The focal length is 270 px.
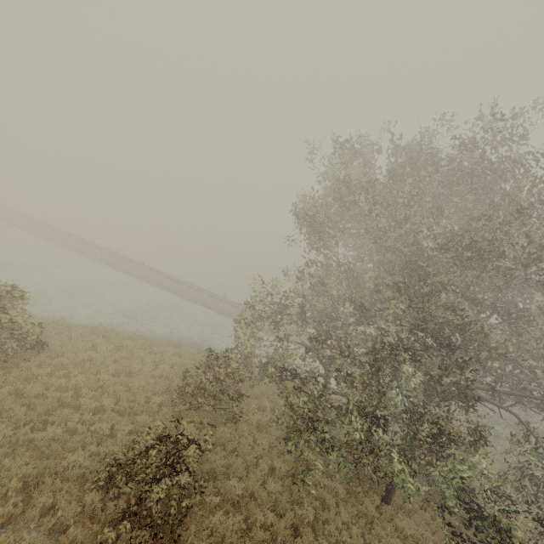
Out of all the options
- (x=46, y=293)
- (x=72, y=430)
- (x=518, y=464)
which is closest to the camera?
(x=72, y=430)

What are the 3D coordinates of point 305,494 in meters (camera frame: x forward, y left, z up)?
(10.51, -1.30, -8.59)

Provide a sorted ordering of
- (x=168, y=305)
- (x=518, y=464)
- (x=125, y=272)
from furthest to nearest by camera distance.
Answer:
(x=125, y=272), (x=168, y=305), (x=518, y=464)

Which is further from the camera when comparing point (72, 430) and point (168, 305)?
point (168, 305)

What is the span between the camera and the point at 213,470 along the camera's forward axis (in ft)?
30.6

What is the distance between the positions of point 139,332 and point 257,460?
37.6ft

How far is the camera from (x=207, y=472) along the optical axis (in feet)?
31.0

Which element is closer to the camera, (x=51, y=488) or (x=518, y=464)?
(x=51, y=488)

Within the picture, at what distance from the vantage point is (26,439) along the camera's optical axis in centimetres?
807

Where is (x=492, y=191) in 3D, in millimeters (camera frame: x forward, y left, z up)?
(8836, -7165, 2609)

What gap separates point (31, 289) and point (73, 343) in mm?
8298

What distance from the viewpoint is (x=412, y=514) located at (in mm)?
11844

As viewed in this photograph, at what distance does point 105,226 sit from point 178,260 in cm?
2100

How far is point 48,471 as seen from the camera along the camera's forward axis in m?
7.24

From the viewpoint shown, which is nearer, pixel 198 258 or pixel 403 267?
pixel 403 267

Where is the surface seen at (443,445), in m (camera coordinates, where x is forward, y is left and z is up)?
(9.04, -5.69, -5.78)

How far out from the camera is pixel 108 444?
8750 mm

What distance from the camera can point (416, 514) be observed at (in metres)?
11.2

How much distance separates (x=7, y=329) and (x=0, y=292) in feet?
4.47

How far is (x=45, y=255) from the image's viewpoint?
86.8 feet

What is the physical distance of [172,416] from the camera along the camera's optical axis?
8.01 meters
